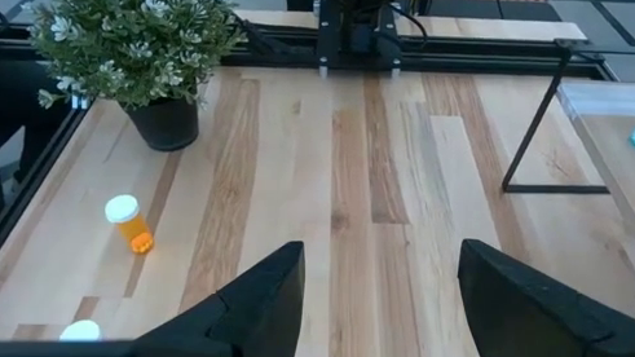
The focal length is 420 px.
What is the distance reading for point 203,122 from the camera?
556mm

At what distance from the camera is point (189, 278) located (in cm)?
39.8

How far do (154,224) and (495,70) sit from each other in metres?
0.53

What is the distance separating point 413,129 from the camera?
21.35 inches

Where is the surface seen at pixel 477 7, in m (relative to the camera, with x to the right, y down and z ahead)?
(1.065, -1.135, 2.731)

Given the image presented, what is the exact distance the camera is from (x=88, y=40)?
0.37 meters

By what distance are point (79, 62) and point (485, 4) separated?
9.598ft

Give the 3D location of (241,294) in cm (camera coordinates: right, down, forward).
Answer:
(-1.3, 2.0, 7.3)

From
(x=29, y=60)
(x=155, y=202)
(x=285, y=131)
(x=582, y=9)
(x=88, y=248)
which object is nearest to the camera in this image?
(x=88, y=248)

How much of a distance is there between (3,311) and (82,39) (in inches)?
9.66

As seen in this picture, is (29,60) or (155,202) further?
(29,60)

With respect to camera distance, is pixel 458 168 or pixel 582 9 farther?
pixel 582 9

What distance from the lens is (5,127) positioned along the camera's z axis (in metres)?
1.19

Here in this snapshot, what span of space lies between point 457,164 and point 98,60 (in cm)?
39.0

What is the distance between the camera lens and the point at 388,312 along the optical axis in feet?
1.22

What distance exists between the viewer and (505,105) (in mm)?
580

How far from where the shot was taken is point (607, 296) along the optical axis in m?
0.38

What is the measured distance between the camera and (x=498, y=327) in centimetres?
8.1

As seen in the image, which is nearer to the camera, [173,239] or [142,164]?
[173,239]

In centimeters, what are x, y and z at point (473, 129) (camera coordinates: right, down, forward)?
(20.8, -6.4, 54.4)

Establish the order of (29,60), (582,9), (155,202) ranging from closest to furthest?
1. (155,202)
2. (29,60)
3. (582,9)

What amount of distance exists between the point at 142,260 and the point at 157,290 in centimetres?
3.9

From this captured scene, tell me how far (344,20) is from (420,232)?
337 mm
